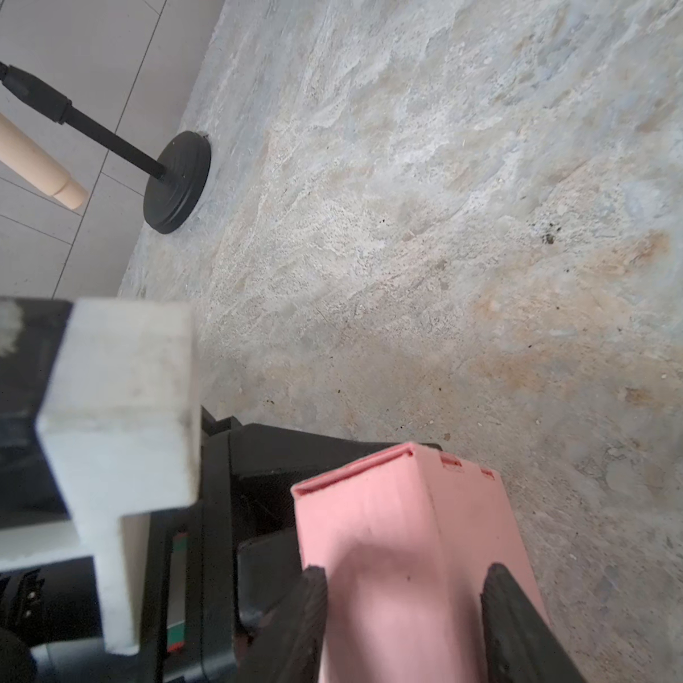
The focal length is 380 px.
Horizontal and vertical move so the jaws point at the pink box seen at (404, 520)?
right by 3mm and up by 15mm
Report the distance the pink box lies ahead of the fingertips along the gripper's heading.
about 5mm
